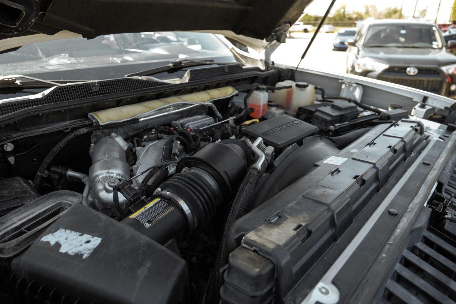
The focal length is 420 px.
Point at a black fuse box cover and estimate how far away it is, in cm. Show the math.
Pixel: (281, 131)
Opposite edges: (245, 131), (317, 129)
Size in the image = sqrt((317 - 245)^2 + (131 - 129)^2) = 72 px
Actual size: about 28.5 cm
Distance = focal length * actual size / size in the image = 420 * 28.5 / 72 = 166.2 cm
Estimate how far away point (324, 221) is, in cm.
106.2
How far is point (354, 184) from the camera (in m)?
1.19
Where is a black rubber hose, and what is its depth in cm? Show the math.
Pixel: (67, 140)
Opposite edges: (33, 180), (136, 118)
Size in the image = sqrt((136 - 33)^2 + (180 - 118)^2) = 120 px
Actual size: about 41.9 cm
Distance = focal length * actual size / size in the image = 420 * 41.9 / 120 = 146.7 cm
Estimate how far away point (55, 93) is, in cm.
143.9
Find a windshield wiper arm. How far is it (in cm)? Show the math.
Pixel: (178, 66)
Opposite edges: (125, 75), (239, 63)
Size in the image = sqrt((239 - 125)^2 + (75 - 63)^2) = 115 px
Actual size: about 51.1 cm
Distance = focal length * actual size / size in the image = 420 * 51.1 / 115 = 186.6 cm
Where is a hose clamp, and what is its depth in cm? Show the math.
Pixel: (182, 207)
Opposite edges: (165, 190), (194, 228)
Size in the image = sqrt((194 - 165)^2 + (228 - 190)^2) = 48 px
Actual size: about 14.2 cm
Distance = focal length * actual size / size in the image = 420 * 14.2 / 48 = 124.2 cm
